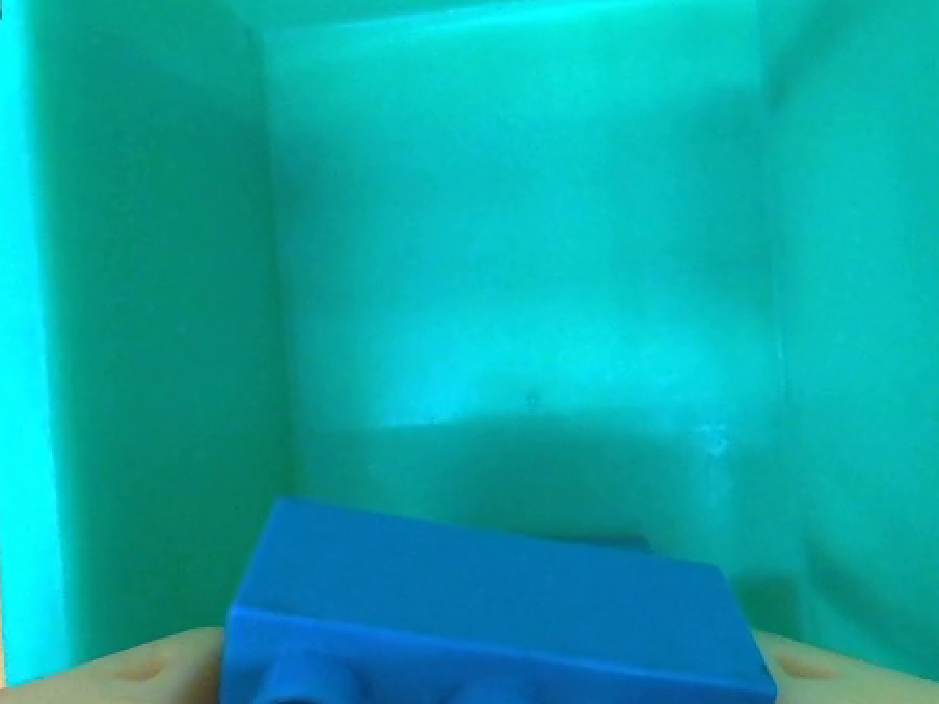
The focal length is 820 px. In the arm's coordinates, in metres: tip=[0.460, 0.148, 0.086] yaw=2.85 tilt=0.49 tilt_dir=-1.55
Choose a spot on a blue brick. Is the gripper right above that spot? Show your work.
Blue brick: at (441, 688)
Spot straight below the gripper: (473, 668)
Error right in the picture ≈ 0.000 m
Error up in the picture ≈ 0.006 m (as if seen from straight overhead; perspective puts the point's pixel below the landing spot)
Picture right, in the arm's axes = (cos(yaw), sin(yaw)) = (cos(2.85), sin(2.85)) = (-0.958, 0.287)
Picture up, in the arm's axes = (-sin(yaw), cos(yaw)) = (-0.287, -0.958)
Move = error right * picture right + error up * picture up = 0.000 * (-0.958, 0.287) + 0.006 * (-0.287, -0.958) = (-0.002, -0.006) m
New position = tip + move = (0.460, 0.148) + (-0.002, -0.006) = (0.458, 0.142) m
Distance to move = sqrt((-0.002)^2 + (-0.006)^2) = 0.006 m
Lined up (within 0.02 m)? 0.006 < 0.02, so yes
